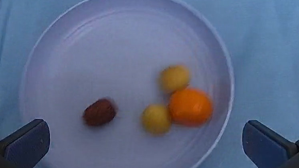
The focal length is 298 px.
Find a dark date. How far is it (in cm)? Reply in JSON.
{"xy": [99, 112], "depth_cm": 26.0}
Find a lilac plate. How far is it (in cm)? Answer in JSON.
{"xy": [86, 40], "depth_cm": 30.5}
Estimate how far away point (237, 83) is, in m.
0.28
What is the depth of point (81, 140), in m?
0.27
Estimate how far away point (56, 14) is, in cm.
33.1
